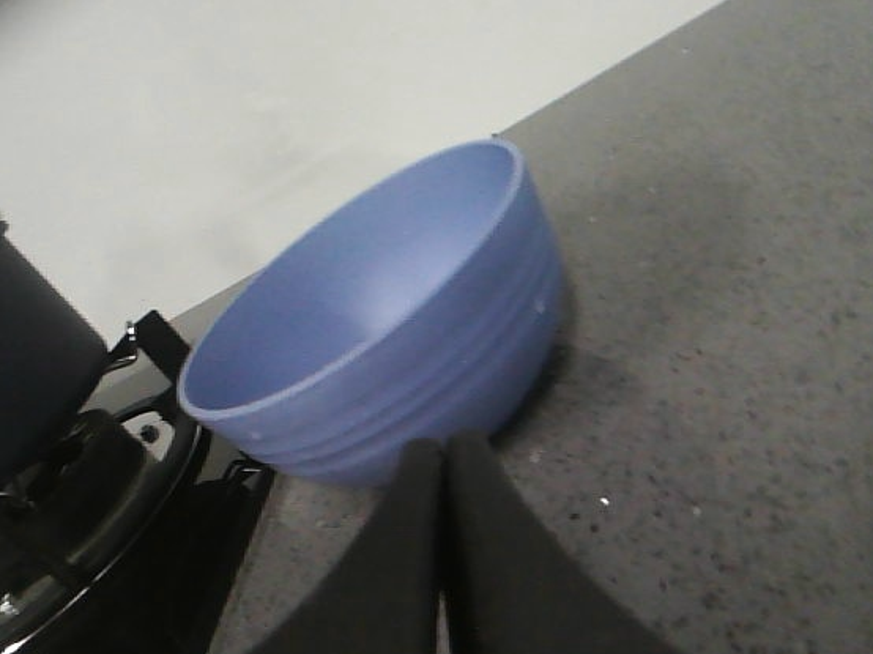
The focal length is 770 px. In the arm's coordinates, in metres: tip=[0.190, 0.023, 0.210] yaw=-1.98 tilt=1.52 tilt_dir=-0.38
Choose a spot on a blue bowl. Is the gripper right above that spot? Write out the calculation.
Blue bowl: pixel (331, 377)
Where the gripper would land: below the picture
Offset right in the picture: about -0.044 m
Offset up in the picture: about 0.088 m
Picture right, in the arm's axes = (cos(yaw), sin(yaw)) = (cos(-1.98), sin(-1.98)) = (-0.398, -0.917)
Picture up, in the arm's axes = (-sin(yaw), cos(yaw)) = (0.917, -0.398)
Move = offset right * picture right + offset up * picture up = -0.044 * (-0.398, -0.917) + 0.088 * (0.917, -0.398) = (0.098, 0.005) m
Target = tip + move = (0.190, 0.023) + (0.098, 0.005) = (0.288, 0.028) m
Distance to move = sqrt(0.098^2 + 0.005^2) = 0.098 m
Lined up (within 0.02 m)? 0.098 >= 0.02, so no
